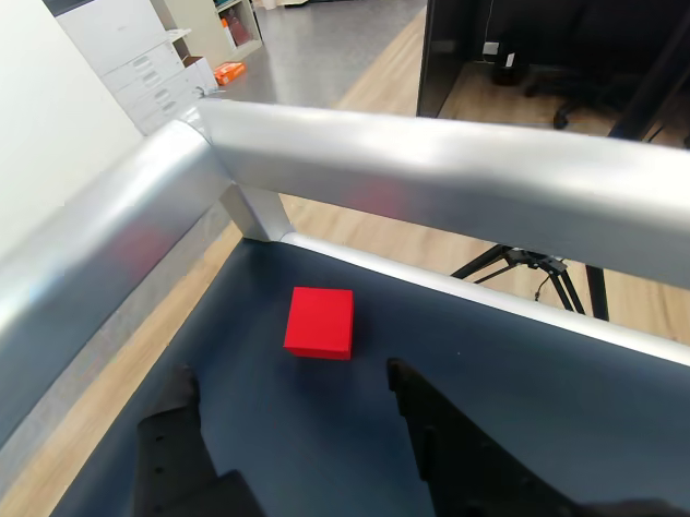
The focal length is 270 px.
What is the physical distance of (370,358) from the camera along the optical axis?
0.190 meters

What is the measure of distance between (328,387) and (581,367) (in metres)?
0.162

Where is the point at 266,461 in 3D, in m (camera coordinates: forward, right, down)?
(0.166, -0.049, 0.128)

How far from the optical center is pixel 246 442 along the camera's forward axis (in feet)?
0.567

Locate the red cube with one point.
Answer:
(319, 322)

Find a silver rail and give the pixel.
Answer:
(431, 160)

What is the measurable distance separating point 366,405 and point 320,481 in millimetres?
50

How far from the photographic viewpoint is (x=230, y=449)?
171 mm

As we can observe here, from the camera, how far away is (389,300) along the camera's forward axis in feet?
0.686

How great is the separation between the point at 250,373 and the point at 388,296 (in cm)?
11.7

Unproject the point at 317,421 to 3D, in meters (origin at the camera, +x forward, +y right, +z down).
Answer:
(0.175, -0.018, 0.107)

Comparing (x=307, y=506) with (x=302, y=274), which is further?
(x=302, y=274)

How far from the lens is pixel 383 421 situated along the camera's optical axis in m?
0.171

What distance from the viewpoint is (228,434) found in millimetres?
176

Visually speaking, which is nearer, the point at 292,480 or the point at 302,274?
the point at 292,480

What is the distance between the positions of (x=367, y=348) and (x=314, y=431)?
0.204ft

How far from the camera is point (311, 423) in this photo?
175 mm

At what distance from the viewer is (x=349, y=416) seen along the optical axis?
17.4 centimetres
